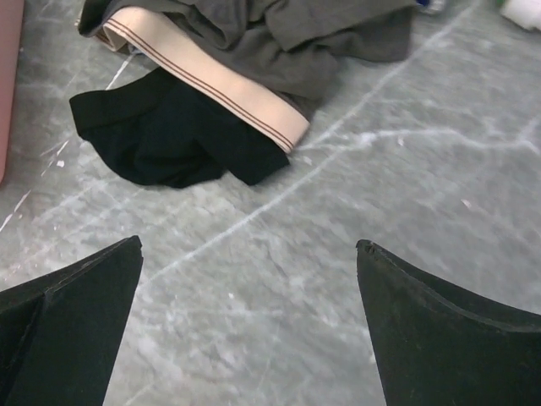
Q: To drag the beige waistband seen at 138,27 toward the middle of the image, which side of it do you hold, right or left?
(a) left
(b) right
A: (b) right
Q: To push the beige waistband seen at 138,27 off the farther of the photo's left and right edges, which side of it do I poke, left or right?
(a) left
(b) right
A: (a) left
